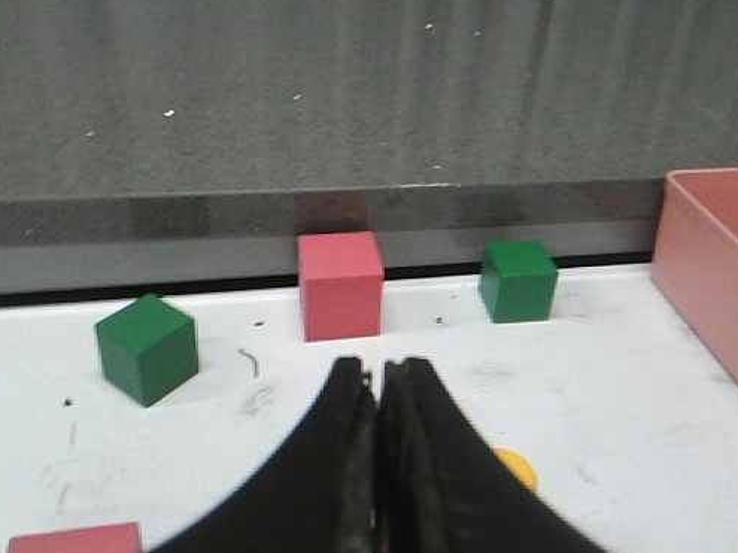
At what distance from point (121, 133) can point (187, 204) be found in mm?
127

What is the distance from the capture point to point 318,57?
833 millimetres

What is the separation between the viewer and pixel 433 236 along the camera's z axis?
62.5cm

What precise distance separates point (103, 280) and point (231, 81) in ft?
0.88

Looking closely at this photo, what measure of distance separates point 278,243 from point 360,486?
52.8cm

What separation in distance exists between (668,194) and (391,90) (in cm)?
30.1

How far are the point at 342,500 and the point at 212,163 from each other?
1.826 ft

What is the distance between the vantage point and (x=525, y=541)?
0.07 m

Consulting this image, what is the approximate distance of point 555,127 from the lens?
696 millimetres

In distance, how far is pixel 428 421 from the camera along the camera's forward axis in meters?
0.10

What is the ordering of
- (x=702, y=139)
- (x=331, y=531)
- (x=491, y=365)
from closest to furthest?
(x=331, y=531) → (x=491, y=365) → (x=702, y=139)

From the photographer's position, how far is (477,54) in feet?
2.85

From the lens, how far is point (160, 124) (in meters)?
0.66

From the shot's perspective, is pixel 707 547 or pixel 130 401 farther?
pixel 130 401

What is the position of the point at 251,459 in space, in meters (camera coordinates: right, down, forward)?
(-0.075, 0.117, 0.478)

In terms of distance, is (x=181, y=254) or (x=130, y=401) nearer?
(x=130, y=401)

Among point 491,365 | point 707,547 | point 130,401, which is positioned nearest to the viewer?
point 707,547

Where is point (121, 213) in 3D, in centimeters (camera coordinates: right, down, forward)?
(-18.9, -4.8, 56.5)

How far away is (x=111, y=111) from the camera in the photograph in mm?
680

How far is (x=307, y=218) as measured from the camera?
0.59 m

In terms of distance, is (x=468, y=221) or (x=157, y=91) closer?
(x=468, y=221)

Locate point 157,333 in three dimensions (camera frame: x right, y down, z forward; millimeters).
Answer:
(-142, 38, 499)
